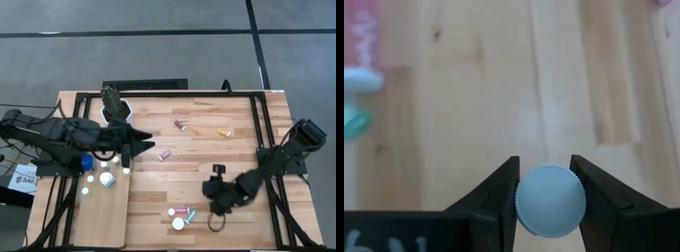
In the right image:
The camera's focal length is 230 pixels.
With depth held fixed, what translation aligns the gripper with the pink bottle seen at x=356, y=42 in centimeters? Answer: Left by 12.0 cm, then up by 5.6 cm.
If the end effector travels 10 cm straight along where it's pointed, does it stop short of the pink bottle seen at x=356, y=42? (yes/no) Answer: No.
